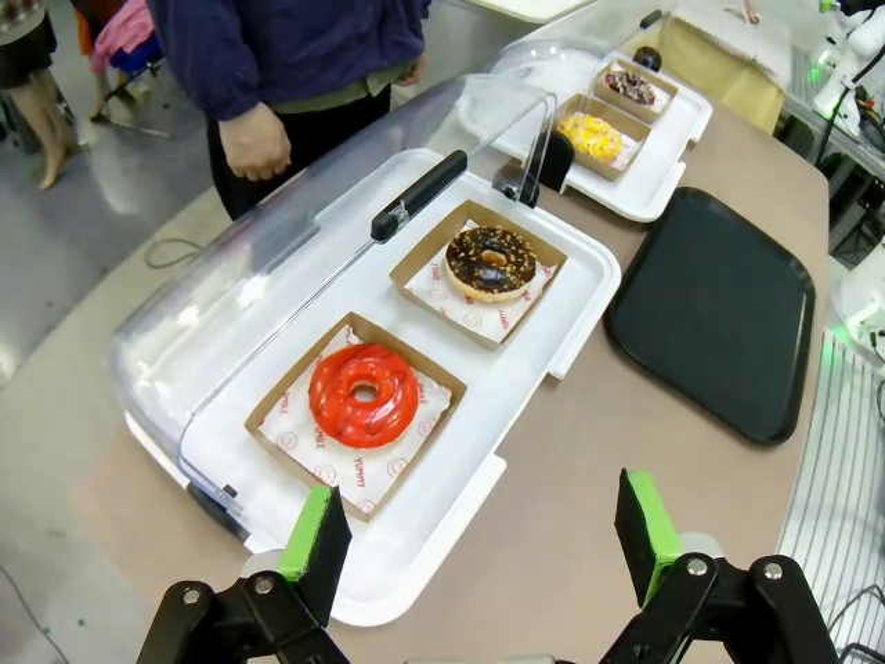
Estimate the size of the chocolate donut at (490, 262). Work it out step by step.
Actual size: about 9.2 cm
Edge pixels: (445, 264), (535, 264)
Size in pixels = 535 - 445 = 90 px
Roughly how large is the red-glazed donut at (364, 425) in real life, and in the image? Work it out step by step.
Actual size: about 8.8 cm
Edge pixels: (310, 396), (416, 396)
Size in pixels = 416 - 310 = 106 px
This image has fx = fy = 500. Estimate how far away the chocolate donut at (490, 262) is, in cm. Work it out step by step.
Depth = focal length * actual size / size in pixels = 500 * 9.2 / 90 = 51.1 cm
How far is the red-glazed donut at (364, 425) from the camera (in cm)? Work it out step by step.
Depth = focal length * actual size / size in pixels = 500 * 8.8 / 106 = 41.5 cm
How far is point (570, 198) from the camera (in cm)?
61.7
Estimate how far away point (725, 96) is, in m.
1.296
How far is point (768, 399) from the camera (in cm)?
49.2
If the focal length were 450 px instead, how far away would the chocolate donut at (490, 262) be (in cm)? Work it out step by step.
Depth = focal length * actual size / size in pixels = 450 * 9.2 / 90 = 46.0 cm
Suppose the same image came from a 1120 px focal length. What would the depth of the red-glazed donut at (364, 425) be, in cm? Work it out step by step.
Depth = focal length * actual size / size in pixels = 1120 * 8.8 / 106 = 93.0 cm
